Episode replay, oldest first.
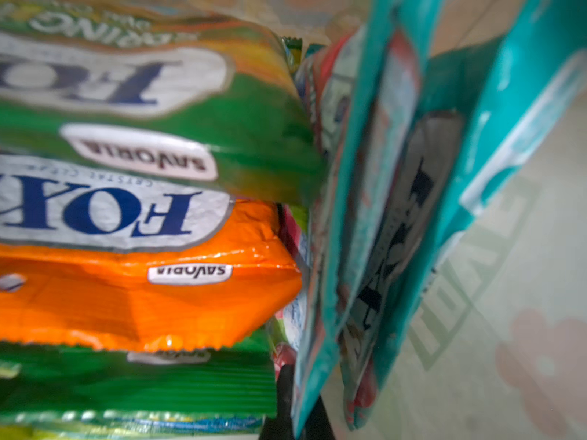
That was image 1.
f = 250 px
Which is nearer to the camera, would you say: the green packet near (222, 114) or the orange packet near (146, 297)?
The green packet.
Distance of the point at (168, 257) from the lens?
9.2 centimeters.
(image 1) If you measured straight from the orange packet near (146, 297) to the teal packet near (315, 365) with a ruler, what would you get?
6.5 centimeters.
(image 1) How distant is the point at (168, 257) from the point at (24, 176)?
4.6 centimeters.
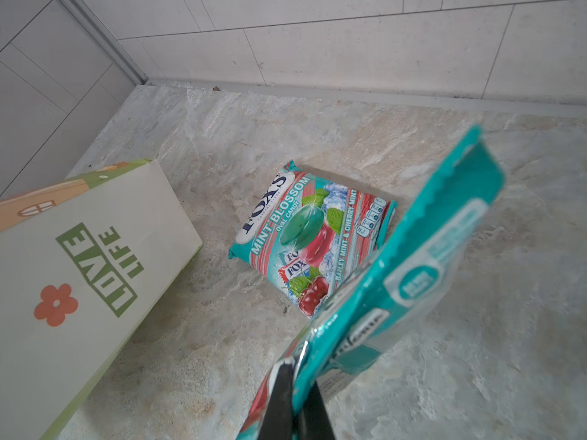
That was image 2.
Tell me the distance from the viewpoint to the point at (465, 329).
19.2 centimeters.
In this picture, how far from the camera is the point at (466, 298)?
20.2 centimeters.
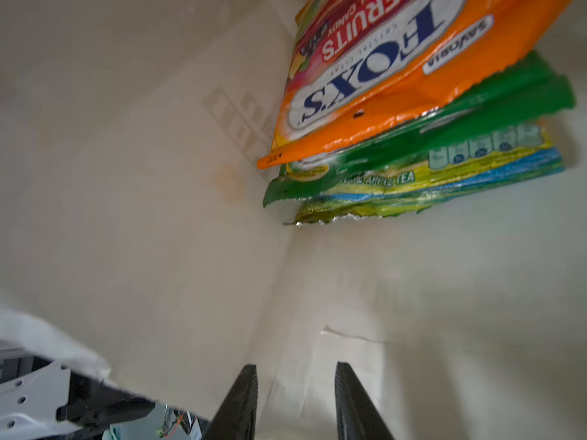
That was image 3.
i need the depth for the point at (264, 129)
19.0 centimeters.
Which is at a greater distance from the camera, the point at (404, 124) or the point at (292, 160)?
The point at (292, 160).
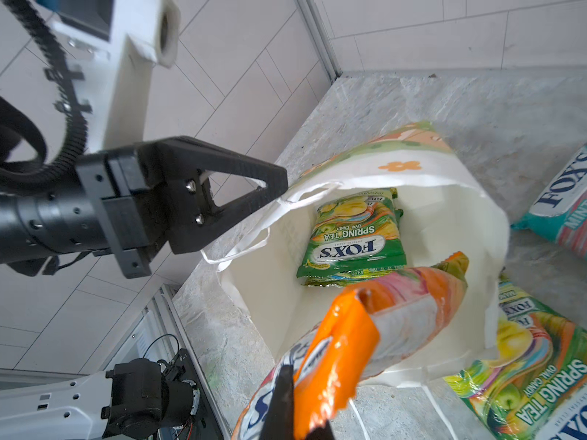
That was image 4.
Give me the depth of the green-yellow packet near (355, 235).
34.0 centimeters.
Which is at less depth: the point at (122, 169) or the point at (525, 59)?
The point at (122, 169).
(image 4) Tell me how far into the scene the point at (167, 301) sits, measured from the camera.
62.9 centimeters.
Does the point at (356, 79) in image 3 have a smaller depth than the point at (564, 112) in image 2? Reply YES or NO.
YES.
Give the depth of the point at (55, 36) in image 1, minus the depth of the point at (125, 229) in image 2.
-14.7 centimeters.
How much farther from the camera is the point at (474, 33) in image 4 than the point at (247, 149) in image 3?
23.7 centimeters.
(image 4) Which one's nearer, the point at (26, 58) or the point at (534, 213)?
The point at (534, 213).
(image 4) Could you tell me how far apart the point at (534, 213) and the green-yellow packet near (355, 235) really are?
20.0 centimeters.
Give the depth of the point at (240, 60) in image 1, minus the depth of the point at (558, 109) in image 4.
-27.6 centimeters.
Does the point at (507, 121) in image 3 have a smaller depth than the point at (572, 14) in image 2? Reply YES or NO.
YES.
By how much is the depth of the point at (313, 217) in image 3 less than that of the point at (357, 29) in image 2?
13.0 centimeters.
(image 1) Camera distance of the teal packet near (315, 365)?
7.3 centimeters.
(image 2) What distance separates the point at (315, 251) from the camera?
24.7 centimeters.
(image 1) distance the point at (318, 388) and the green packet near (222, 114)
7.8 centimeters.
